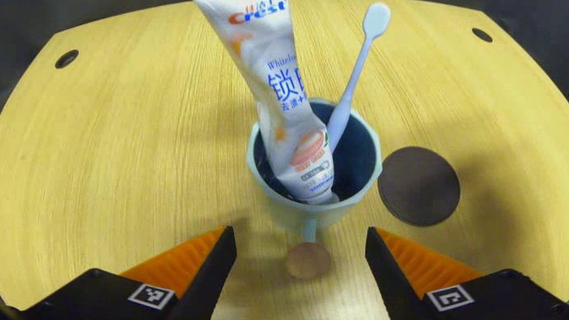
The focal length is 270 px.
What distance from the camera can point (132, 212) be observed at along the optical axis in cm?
23.1

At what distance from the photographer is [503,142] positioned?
271mm

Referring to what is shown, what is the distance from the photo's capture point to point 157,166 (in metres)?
0.259

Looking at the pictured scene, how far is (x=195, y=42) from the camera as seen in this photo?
0.371 meters

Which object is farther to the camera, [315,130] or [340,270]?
[340,270]

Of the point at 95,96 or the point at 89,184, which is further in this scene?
the point at 95,96

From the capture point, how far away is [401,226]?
0.225 meters

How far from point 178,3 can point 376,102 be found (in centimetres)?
48.0

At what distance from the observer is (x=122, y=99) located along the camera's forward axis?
30.7 centimetres

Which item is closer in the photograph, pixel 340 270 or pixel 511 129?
pixel 340 270

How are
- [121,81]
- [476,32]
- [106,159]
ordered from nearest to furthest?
[106,159]
[121,81]
[476,32]

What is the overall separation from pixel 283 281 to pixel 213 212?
9.5 centimetres

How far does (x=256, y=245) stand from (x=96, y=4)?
593mm

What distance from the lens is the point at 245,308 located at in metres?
0.193

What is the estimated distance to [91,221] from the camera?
22.0 cm

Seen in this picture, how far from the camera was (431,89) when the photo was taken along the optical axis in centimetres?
31.7

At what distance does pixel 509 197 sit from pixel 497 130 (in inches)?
4.67

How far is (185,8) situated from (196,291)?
563 millimetres

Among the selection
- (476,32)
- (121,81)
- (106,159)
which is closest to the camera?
(106,159)

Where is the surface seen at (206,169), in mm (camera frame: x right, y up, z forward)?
(-80, -13, 260)

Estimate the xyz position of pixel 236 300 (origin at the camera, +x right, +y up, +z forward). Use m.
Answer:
(-0.043, -0.141, 0.196)

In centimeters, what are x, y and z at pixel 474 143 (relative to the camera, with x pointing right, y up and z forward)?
(24.2, 1.4, 27.1)

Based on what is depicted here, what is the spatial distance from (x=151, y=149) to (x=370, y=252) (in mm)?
250
